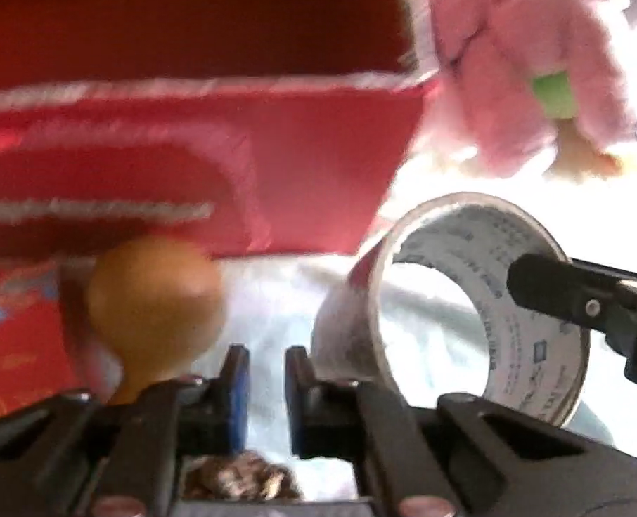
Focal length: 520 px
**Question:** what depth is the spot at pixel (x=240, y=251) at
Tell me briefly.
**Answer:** Its depth is about 9.1 in.

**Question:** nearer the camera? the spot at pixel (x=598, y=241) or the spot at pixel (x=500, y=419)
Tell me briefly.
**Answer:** Pretty sure it's the spot at pixel (x=500, y=419).

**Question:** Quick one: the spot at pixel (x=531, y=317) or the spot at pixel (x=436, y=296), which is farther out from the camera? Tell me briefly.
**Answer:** The spot at pixel (x=436, y=296) lies farther out.

